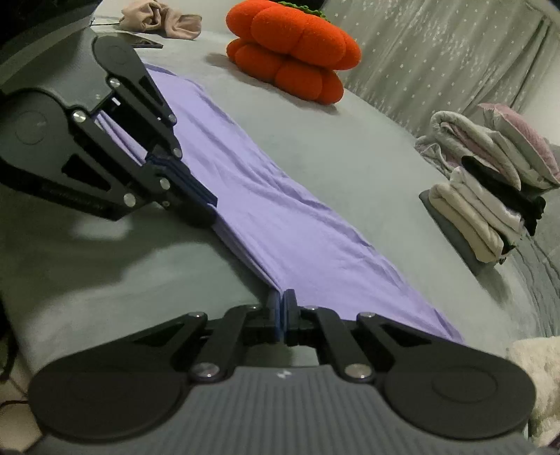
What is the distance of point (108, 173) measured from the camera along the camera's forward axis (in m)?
0.10

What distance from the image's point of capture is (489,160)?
79.4 cm

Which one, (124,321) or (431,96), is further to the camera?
(431,96)

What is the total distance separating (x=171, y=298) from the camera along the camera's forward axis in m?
0.13

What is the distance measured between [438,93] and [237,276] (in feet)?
8.55

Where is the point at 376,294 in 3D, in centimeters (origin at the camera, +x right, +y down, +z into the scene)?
(7.2, 4.7, 18.6)

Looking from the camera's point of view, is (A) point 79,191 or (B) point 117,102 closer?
(A) point 79,191

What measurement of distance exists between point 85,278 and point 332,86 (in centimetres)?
72.7

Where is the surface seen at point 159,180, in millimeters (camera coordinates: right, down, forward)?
(-69, -29, 134)

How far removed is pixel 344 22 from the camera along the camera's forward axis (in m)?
1.94

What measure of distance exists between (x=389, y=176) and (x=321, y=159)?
0.620 ft

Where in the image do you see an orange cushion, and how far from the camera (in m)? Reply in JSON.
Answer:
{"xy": [294, 49], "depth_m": 0.509}

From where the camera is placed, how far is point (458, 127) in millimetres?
829

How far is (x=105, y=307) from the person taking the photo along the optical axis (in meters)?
0.11

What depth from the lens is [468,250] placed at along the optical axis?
0.38 metres

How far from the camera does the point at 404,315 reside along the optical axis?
0.18 meters

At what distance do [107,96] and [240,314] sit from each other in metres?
0.13

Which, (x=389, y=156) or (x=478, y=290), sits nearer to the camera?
(x=478, y=290)
